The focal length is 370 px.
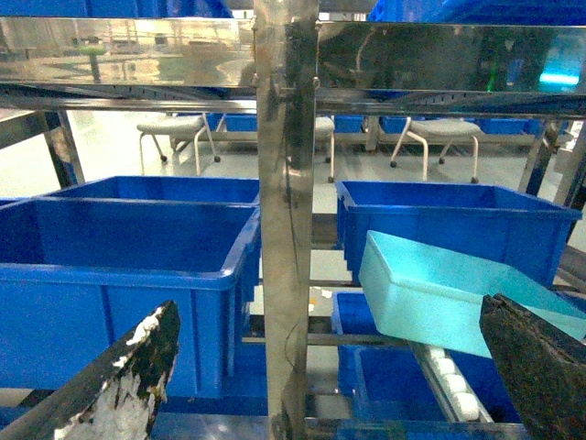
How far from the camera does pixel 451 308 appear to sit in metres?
0.540

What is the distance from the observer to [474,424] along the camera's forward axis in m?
0.421

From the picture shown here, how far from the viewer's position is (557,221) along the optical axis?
76.0 cm

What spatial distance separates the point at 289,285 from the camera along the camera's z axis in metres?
0.292

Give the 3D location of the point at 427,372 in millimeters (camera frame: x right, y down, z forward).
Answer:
(194, 219, 557)

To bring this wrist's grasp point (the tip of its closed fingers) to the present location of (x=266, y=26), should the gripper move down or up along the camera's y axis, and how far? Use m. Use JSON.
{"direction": "up", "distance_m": 0.137}

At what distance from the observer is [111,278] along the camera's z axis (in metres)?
0.395

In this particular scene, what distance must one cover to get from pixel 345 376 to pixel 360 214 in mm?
517

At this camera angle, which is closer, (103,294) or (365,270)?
(103,294)

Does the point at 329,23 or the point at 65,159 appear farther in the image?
the point at 65,159

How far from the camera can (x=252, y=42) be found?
0.213 meters

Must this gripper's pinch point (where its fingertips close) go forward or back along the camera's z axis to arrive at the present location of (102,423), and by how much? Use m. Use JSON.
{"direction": "back", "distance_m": 0.033}

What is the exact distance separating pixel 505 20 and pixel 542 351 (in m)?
0.267

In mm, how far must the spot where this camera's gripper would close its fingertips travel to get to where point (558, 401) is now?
53

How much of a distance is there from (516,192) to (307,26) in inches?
38.25

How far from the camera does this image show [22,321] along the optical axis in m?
0.427

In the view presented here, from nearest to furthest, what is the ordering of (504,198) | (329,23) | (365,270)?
(329,23) < (365,270) < (504,198)

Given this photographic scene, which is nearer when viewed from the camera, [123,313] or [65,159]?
[123,313]

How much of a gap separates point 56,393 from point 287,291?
23.1 centimetres

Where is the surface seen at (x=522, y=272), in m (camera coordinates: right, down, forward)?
(0.488, 0.097, 0.802)

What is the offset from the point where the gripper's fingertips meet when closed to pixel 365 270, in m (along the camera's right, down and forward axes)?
(0.117, 0.058, 0.595)

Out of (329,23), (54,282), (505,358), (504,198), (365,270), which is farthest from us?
(504,198)

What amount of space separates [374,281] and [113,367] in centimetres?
58.7

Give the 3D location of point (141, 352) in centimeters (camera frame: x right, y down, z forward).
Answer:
(-3.3, 2.6, 7.8)

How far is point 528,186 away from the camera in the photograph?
41.05 inches

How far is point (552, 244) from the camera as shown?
77.7 centimetres

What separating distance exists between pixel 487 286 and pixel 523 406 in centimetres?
75.6
